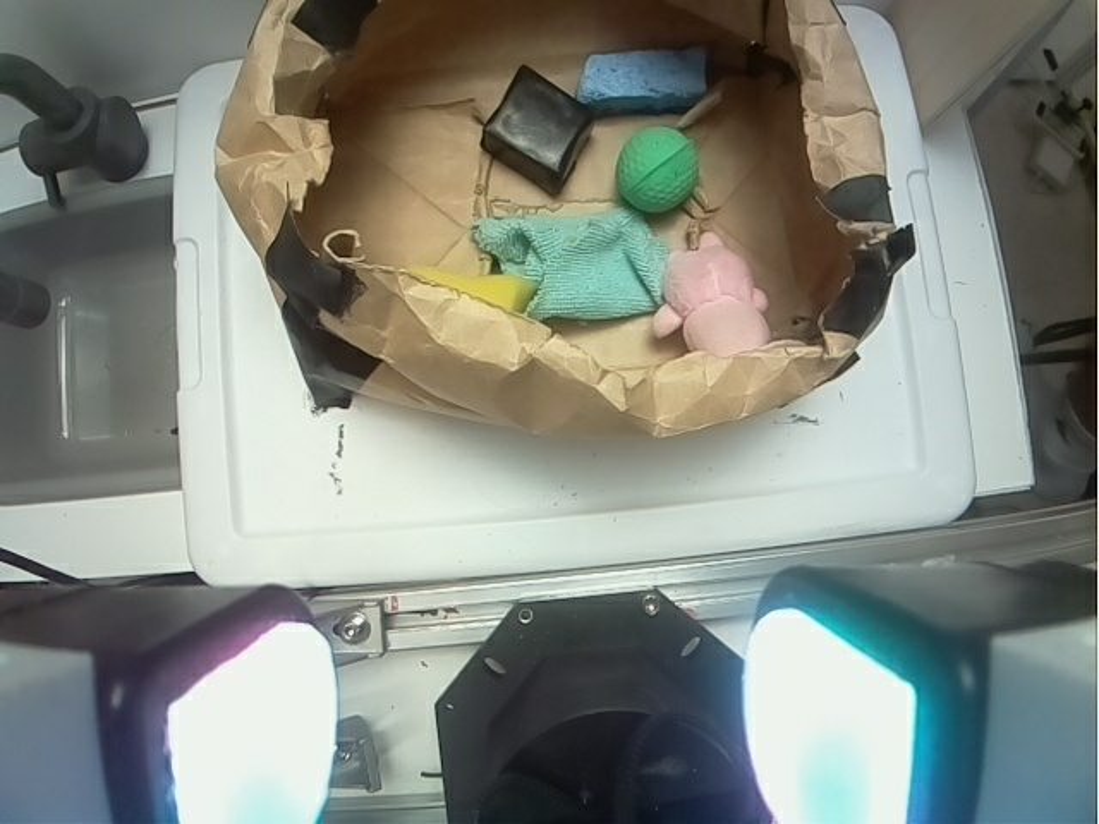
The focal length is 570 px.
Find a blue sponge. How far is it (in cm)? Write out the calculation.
Location: (627, 81)
Endpoints: (578, 87), (705, 78)
Apparent span = sqrt((705 - 578)^2 + (87 - 78)^2) = 127 px
Real span: about 7.0 cm
Distance from the camera = focal length * real span / apparent span = 570 * 7.0 / 127 = 31.4 cm
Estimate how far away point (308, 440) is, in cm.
29.7
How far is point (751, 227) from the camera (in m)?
0.295
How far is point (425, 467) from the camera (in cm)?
29.4
